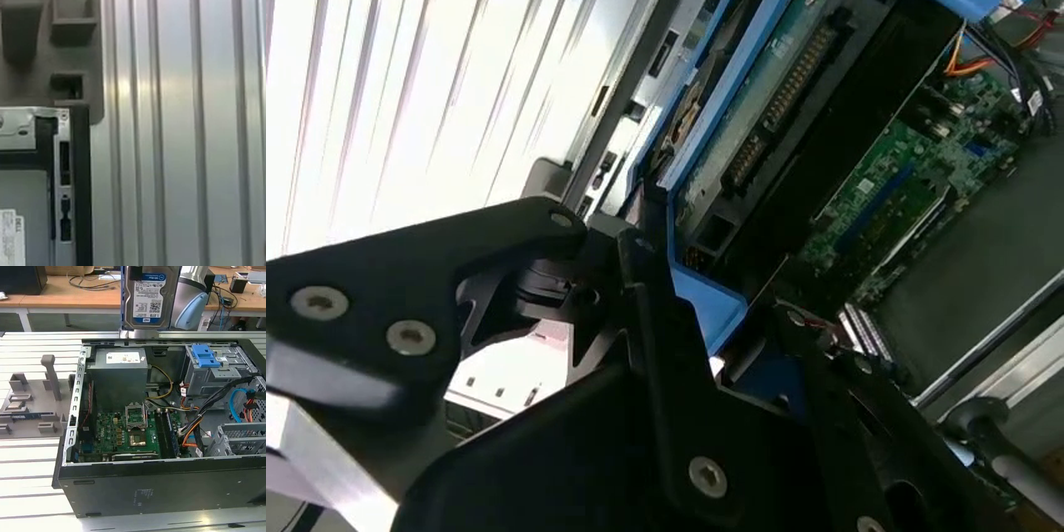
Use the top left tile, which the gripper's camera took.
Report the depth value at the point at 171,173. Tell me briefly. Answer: The point at 171,173 lies at roughly 50.5 centimetres from the camera.
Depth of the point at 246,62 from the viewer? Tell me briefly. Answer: Measured from the camera, the point at 246,62 is 53.3 centimetres away.
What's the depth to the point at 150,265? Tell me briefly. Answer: From the lens, the point at 150,265 is about 48.9 centimetres away.
